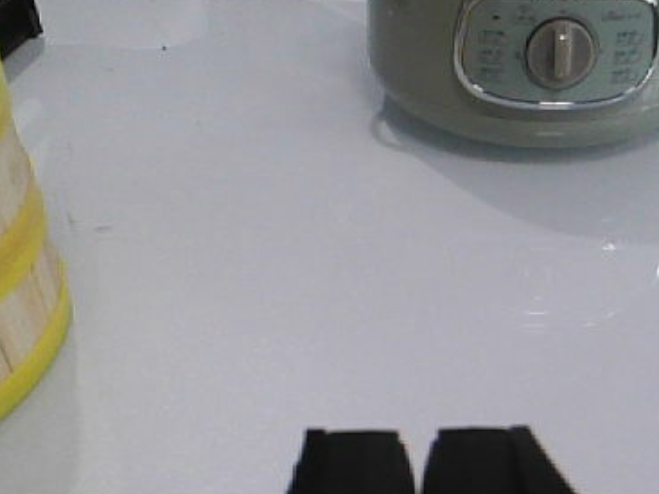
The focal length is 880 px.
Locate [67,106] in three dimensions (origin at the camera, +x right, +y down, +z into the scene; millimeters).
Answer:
(-190, -102, 672)

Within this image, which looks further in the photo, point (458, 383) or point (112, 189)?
point (112, 189)

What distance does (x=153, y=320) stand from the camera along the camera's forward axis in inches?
18.33

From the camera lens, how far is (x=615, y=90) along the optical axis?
52.1cm

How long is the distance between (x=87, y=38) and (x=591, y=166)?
1.456 feet

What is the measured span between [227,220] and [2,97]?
16.7 cm

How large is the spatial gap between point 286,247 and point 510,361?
155mm

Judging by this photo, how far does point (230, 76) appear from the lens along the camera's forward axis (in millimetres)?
703

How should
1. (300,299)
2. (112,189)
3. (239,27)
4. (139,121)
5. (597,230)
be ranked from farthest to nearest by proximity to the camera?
(239,27), (139,121), (112,189), (597,230), (300,299)

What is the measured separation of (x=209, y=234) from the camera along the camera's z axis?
20.76 inches

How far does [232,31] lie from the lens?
776 mm

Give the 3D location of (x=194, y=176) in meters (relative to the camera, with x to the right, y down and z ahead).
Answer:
(-0.086, -0.045, 0.582)

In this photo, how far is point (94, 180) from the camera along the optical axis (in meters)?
0.58

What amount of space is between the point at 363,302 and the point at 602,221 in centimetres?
15.9

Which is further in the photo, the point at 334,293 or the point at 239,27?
the point at 239,27

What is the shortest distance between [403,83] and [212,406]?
0.27 metres

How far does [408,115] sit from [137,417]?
1.050ft

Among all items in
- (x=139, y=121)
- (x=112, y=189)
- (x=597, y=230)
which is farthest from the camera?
(x=139, y=121)

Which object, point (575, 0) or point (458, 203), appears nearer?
point (575, 0)

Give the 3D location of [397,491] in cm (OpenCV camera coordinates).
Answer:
(0.7, 2.7, 9.6)

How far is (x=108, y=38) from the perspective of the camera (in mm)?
771

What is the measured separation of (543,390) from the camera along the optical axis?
405mm

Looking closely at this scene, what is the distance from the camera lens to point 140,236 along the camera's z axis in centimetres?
52.9
